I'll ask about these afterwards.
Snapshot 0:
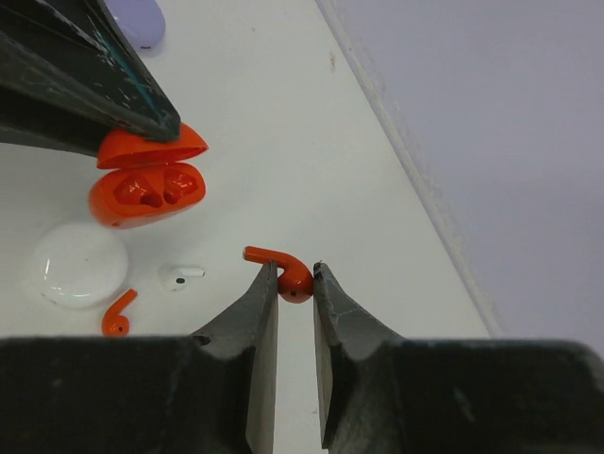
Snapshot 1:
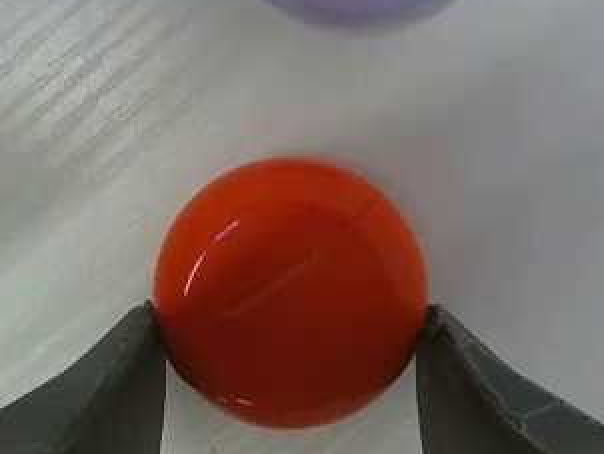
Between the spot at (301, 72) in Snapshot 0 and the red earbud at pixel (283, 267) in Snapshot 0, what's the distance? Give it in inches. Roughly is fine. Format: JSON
{"estimate_in": 13}
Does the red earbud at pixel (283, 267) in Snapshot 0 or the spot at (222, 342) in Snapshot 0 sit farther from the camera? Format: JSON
{"estimate": "red earbud at pixel (283, 267) in Snapshot 0"}
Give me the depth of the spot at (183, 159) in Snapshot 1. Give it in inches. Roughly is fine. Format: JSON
{"estimate_in": 6}
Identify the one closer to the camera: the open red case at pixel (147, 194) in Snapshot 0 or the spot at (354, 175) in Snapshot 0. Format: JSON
{"estimate": "open red case at pixel (147, 194) in Snapshot 0"}
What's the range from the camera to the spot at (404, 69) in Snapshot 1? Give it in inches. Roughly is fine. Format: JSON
{"estimate_in": 6}
